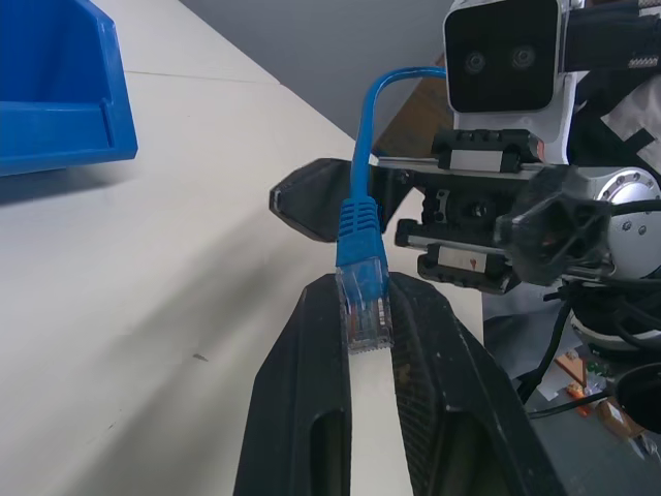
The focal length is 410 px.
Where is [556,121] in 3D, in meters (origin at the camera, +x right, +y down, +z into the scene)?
(0.092, -0.052, 0.164)

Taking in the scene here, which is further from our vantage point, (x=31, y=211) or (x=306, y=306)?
(x=31, y=211)

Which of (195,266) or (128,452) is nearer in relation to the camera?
(128,452)

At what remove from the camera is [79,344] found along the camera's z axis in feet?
0.512

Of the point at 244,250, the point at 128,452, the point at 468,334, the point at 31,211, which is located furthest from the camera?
the point at 244,250

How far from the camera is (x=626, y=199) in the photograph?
0.635 feet

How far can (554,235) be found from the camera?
117 mm

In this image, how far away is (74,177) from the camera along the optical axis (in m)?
0.222

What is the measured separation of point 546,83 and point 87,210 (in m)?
0.221

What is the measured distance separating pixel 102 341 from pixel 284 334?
0.126 meters

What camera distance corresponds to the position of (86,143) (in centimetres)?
18.7

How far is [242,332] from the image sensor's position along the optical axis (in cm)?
21.7

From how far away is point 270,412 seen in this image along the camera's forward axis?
0.060m

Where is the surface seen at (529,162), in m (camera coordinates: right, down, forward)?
(0.077, -0.034, 0.156)

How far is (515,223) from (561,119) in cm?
8.6

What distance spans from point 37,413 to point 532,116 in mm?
212

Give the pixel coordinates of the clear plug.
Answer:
(364, 309)

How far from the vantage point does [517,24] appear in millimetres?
145
